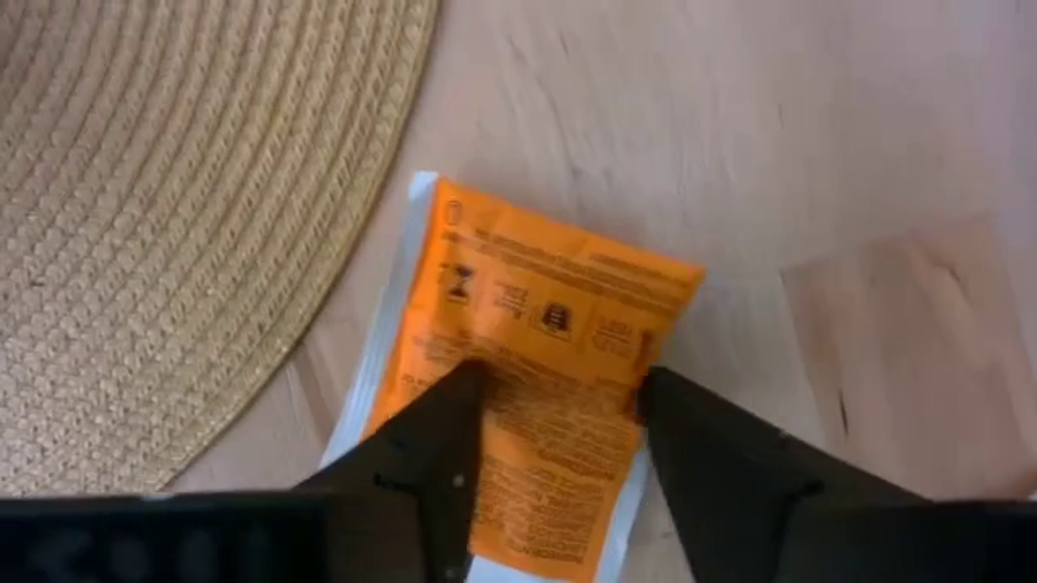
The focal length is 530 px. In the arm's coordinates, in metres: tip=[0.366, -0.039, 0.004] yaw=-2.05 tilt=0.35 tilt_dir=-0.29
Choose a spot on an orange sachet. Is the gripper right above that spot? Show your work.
Orange sachet: at (527, 397)
Where the gripper would land: (571, 387)
Error right in the picture ≈ -0.008 m
Error up in the picture ≈ -0.001 m
Picture right, in the arm's axes = (cos(yaw), sin(yaw)) = (cos(-2.05), sin(-2.05)) = (-0.461, -0.887)
Picture up, in the arm's axes = (-sin(yaw), cos(yaw)) = (0.887, -0.461)
Move = error right · picture right + error up · picture up = -0.008 · (-0.461, -0.887) + (-0.001) · (0.887, -0.461) = (0.003, 0.008) m
New position = tip + move = (0.366, -0.039) + (0.003, 0.008) = (0.369, -0.031) m
Length of the move = √(0.003² + 0.008²) = 0.009 m
Lined up (within 0.02 m)? 0.009 < 0.02, so yes
